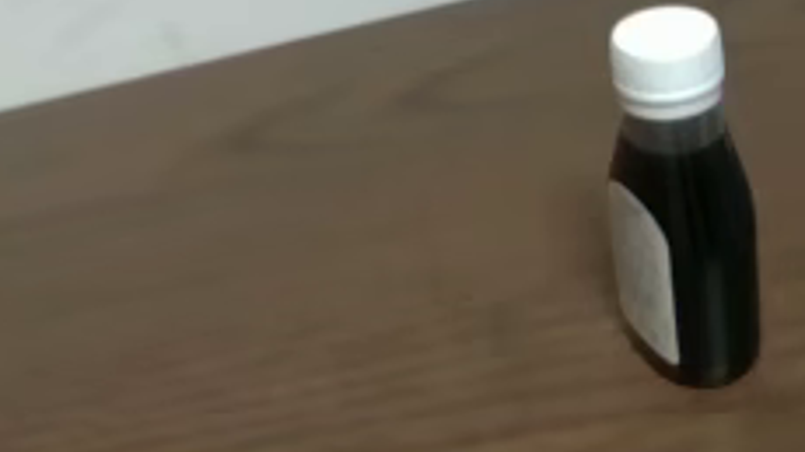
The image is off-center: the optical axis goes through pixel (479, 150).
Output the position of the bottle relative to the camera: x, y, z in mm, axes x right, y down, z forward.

(58, 30, 319)

